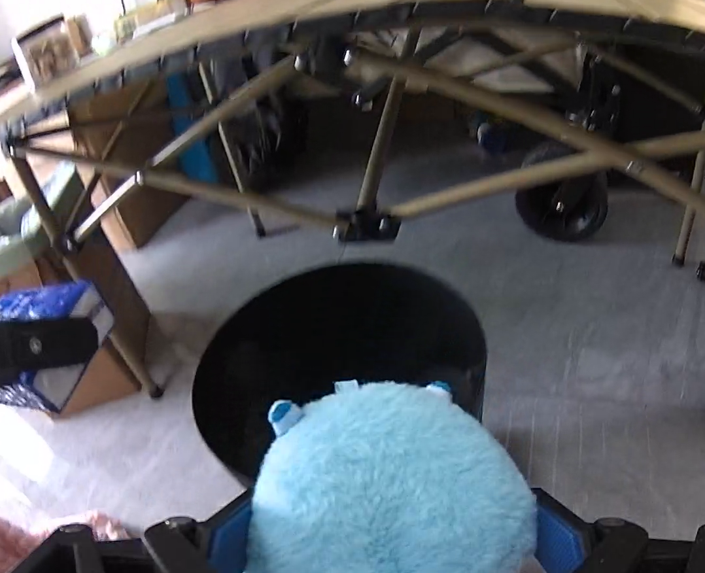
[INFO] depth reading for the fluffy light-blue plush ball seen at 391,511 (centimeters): 10.0
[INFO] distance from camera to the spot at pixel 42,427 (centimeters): 74.6
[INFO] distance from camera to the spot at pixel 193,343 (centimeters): 81.6
